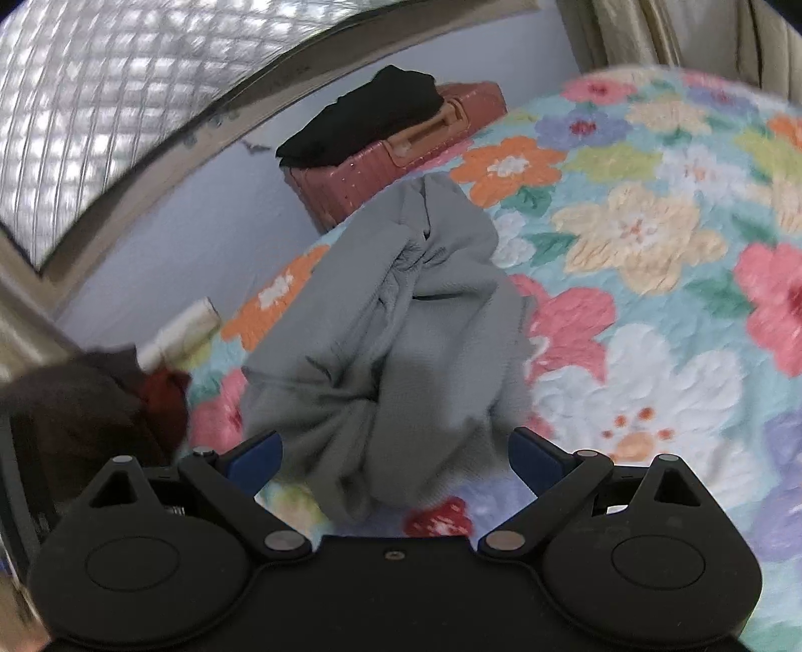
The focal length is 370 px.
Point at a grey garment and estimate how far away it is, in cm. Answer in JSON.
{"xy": [388, 379], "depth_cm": 26.3}
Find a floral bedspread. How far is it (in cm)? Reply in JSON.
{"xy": [641, 197], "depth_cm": 31.2}
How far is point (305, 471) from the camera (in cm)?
27.8
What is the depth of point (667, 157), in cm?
33.1
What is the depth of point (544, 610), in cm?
4.0
